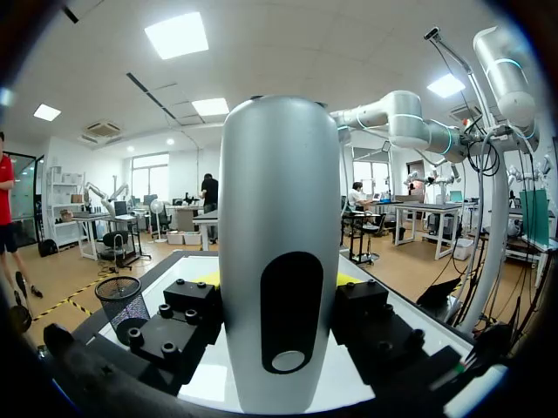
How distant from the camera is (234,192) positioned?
75 millimetres

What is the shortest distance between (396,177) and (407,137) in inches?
216.27

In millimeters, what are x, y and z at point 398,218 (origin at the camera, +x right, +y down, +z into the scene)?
(2200, 270, 2872)

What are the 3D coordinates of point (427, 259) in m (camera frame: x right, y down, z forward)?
(2.199, 0.821, 1.959)

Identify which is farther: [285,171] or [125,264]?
[125,264]

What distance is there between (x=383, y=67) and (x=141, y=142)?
543.3 cm

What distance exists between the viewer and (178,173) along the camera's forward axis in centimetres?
490.4

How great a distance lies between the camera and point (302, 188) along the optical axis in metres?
0.07

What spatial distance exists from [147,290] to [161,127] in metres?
4.22

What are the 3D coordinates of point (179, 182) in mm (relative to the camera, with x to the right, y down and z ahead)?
(-2944, -627, 4909)

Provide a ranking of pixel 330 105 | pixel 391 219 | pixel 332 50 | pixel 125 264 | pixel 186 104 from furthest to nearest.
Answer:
1. pixel 391 219
2. pixel 330 105
3. pixel 186 104
4. pixel 125 264
5. pixel 332 50

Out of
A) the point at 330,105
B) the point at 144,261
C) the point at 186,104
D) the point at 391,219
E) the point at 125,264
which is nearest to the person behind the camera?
the point at 125,264

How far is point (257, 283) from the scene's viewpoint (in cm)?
6.7

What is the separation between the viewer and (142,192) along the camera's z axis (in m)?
4.80

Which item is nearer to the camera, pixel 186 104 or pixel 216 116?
pixel 186 104

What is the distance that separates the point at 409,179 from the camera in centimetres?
269.9

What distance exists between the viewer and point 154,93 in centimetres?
198.6

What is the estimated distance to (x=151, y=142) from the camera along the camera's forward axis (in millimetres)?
3898

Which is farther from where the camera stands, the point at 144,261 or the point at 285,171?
the point at 144,261

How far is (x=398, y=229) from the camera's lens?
2862 millimetres

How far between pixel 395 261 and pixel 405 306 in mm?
2451

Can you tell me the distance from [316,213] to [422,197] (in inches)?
256.30

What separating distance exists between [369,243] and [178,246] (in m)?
3.53
